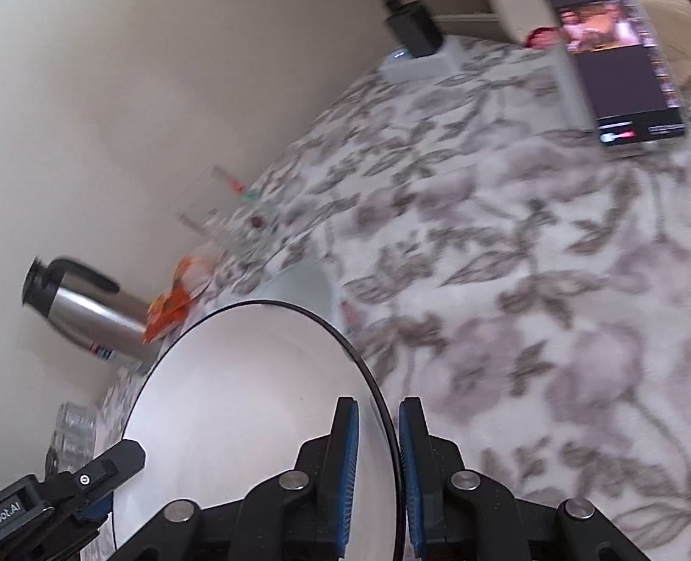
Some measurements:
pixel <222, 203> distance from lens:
41.8 centimetres
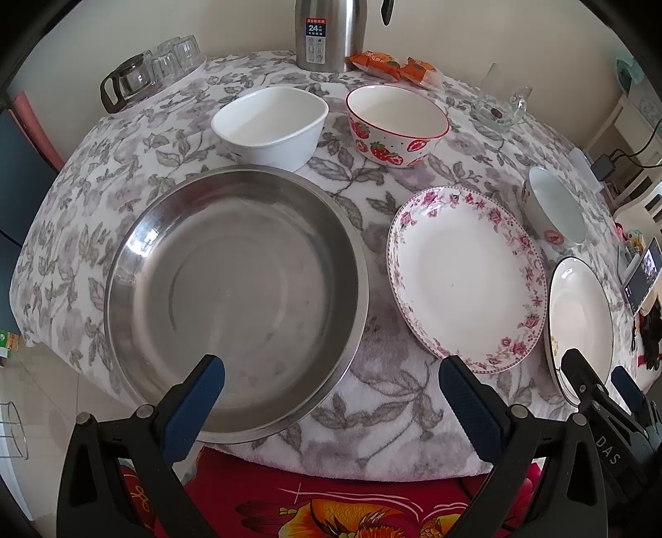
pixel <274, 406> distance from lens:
16.8 centimetres
